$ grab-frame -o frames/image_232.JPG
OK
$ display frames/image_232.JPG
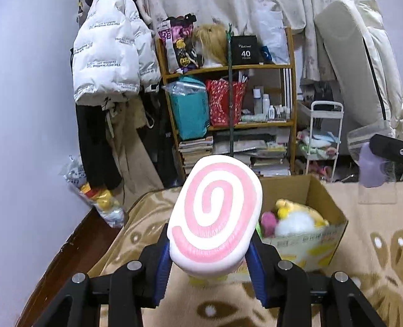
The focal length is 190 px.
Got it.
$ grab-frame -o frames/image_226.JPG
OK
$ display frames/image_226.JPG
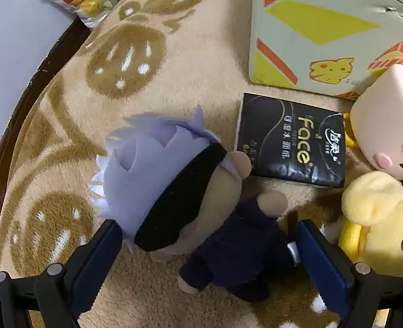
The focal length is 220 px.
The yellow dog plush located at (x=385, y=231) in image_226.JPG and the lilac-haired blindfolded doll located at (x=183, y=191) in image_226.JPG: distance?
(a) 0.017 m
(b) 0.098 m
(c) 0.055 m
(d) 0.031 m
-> (b) 0.098 m
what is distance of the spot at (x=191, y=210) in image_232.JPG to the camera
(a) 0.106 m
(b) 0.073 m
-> (a) 0.106 m
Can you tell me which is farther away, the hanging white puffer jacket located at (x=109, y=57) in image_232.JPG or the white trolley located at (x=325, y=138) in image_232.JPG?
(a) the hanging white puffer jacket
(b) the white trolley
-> (b) the white trolley
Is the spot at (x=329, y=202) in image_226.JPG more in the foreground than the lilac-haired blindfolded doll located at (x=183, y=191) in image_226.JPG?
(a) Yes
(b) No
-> (b) No
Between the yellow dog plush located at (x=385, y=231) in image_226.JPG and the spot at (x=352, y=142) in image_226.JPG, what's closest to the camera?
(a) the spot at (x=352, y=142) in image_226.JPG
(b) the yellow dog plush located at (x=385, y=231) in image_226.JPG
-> (b) the yellow dog plush located at (x=385, y=231) in image_226.JPG
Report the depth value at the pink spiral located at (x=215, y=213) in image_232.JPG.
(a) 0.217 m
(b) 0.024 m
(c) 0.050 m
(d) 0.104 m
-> (d) 0.104 m
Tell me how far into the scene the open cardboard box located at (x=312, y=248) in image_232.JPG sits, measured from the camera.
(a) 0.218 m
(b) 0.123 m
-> (a) 0.218 m
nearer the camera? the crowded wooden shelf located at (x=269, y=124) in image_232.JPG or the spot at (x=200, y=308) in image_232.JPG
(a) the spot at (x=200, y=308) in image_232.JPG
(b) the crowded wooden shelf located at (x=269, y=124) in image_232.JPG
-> (a) the spot at (x=200, y=308) in image_232.JPG
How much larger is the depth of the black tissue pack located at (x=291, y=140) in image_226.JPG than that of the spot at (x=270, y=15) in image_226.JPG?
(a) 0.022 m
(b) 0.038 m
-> (a) 0.022 m
